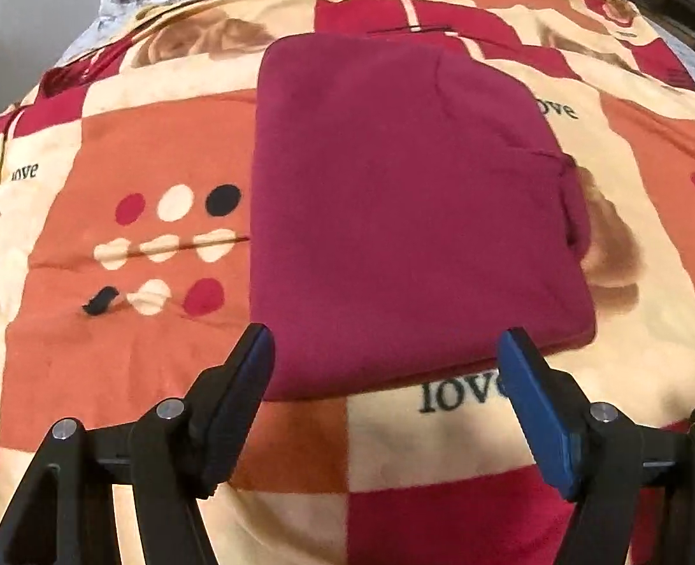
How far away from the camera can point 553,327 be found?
6.18 inches

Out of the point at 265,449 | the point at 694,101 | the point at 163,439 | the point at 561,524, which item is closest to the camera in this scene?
the point at 163,439

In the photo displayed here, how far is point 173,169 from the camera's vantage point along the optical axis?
11.57 inches

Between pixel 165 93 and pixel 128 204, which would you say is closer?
pixel 128 204

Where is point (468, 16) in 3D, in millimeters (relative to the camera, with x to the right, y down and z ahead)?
(157, -353, 417)

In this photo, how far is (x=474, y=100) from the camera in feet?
0.773

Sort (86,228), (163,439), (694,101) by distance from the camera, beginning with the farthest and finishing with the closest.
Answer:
(694,101) → (86,228) → (163,439)

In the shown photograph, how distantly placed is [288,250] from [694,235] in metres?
0.324

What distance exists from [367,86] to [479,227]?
140mm

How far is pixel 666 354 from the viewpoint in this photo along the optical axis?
177mm

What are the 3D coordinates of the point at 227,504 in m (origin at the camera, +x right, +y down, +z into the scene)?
(-0.061, 0.111, 0.166)

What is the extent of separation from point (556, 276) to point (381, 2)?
0.472 m

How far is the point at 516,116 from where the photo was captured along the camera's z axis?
0.738 feet

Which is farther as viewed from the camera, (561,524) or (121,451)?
(561,524)

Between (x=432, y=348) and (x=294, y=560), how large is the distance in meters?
0.122

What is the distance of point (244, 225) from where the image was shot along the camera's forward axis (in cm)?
26.0

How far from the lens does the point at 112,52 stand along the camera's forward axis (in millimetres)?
394

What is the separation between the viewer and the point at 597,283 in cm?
21.1

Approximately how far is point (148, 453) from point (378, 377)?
0.401 feet

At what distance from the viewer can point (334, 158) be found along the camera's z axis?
8.74 inches

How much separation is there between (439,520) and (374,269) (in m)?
0.126

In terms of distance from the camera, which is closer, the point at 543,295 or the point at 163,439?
the point at 163,439

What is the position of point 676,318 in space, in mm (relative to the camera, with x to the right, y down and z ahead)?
(215, 32, 191)
